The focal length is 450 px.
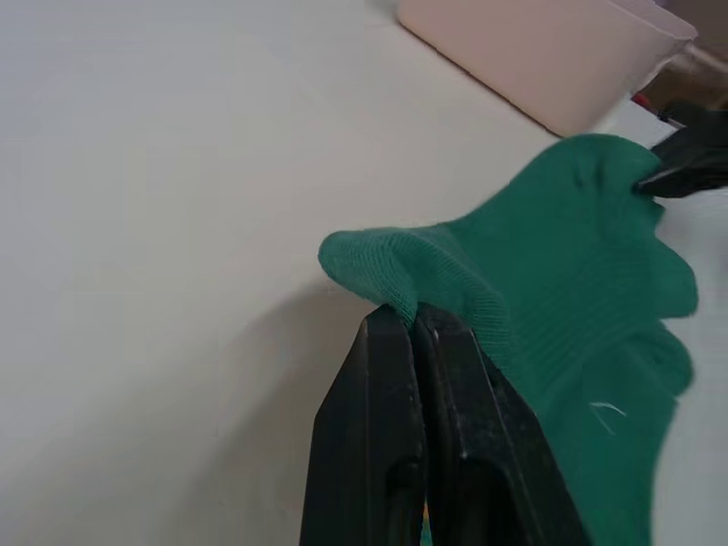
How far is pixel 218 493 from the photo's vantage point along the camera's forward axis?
0.411 ft

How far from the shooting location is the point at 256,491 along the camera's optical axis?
0.422 ft

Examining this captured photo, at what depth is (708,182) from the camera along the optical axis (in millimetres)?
204

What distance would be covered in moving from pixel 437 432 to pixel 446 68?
415mm

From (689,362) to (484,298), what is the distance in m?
0.147

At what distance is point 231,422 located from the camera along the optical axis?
0.139 metres

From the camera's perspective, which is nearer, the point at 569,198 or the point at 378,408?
the point at 378,408

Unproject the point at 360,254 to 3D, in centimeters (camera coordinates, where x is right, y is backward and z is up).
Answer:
(-0.1, -9.8, 0.4)

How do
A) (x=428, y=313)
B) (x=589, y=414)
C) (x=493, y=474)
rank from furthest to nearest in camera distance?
1. (x=589, y=414)
2. (x=428, y=313)
3. (x=493, y=474)

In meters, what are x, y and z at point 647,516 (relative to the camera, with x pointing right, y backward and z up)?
(0.107, -0.167, -0.092)

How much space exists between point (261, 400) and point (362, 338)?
0.274 ft

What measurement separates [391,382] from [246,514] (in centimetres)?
8.6

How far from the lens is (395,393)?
6.4 centimetres

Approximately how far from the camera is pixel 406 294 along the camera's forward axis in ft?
0.295

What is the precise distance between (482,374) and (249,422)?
9.6 cm

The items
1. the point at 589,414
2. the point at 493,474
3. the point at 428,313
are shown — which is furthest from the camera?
the point at 589,414

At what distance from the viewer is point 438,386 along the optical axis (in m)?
0.066

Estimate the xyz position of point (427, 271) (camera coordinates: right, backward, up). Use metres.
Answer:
(0.014, -0.103, 0.000)

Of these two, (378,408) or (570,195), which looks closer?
(378,408)

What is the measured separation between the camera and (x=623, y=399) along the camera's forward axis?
18.3 cm

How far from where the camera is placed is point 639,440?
0.181 m

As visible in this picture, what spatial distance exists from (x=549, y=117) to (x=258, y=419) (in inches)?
13.86

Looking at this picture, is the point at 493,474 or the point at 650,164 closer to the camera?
the point at 493,474
